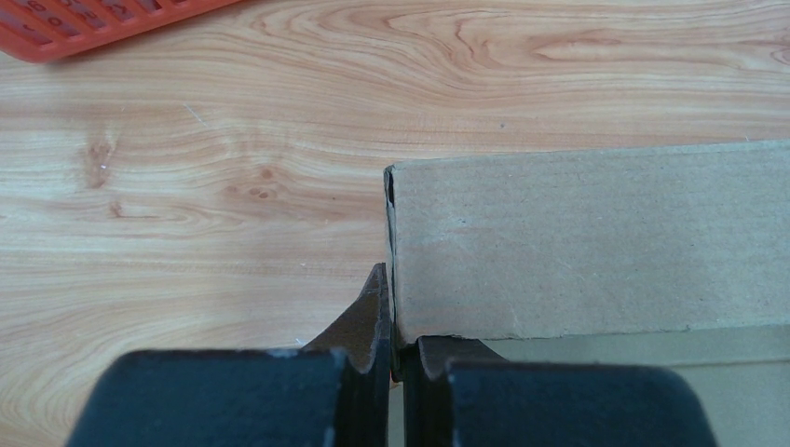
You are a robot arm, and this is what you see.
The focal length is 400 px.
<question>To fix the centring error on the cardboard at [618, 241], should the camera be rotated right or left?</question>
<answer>Right.</answer>
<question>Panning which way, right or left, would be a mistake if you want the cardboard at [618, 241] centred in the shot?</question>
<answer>Left.</answer>
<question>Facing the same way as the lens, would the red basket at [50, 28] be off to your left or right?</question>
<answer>Left.</answer>
